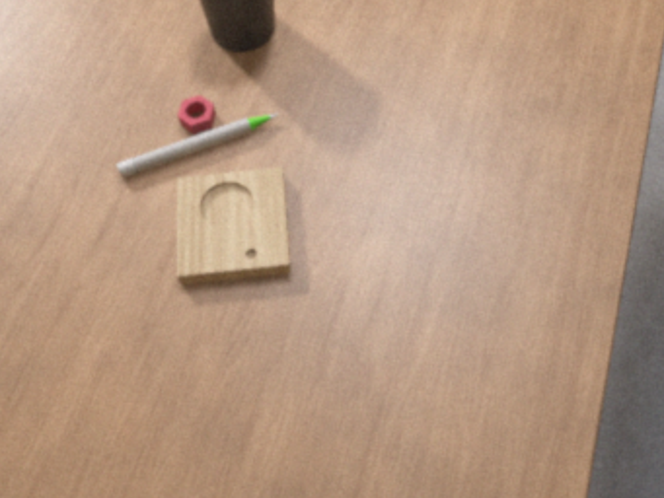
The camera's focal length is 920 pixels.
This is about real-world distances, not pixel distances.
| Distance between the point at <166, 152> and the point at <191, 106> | 4.7 cm |
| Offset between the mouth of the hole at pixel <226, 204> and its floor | 0.4 cm |
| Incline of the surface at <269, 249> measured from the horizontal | 0° |
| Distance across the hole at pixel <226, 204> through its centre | 4.0 cm |
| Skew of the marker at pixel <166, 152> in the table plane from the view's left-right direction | 22° |
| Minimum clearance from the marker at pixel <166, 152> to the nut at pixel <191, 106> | 0.6 cm |
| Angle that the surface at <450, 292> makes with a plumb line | 90° |
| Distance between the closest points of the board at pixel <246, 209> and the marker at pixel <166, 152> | 2.3 cm |
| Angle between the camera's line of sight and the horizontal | 63° |
